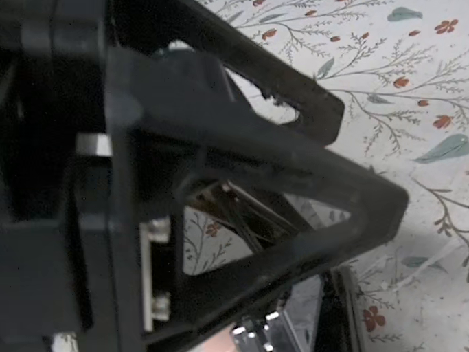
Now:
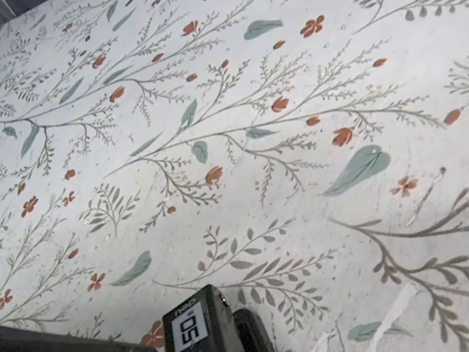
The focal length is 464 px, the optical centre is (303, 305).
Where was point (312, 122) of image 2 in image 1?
[422, 103]
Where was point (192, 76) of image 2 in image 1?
[335, 38]
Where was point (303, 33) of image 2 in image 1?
[437, 30]
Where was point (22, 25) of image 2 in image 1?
out of view
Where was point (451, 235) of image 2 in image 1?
out of view
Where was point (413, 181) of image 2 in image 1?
out of view
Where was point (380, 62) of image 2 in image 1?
out of view
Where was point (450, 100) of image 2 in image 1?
out of view
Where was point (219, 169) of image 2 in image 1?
hidden
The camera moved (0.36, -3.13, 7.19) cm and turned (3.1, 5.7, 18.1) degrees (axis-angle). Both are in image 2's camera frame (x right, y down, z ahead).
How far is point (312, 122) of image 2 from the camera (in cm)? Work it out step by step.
Match in image 1: (422, 103)
Lens distortion: small, but non-square pixels can throw off triangulation
Depth by eye ≈ 24.5 cm
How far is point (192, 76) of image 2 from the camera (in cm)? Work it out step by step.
Match in image 1: (335, 38)
Lens distortion: small, but non-square pixels can throw off triangulation
Depth by eye ≈ 32.4 cm
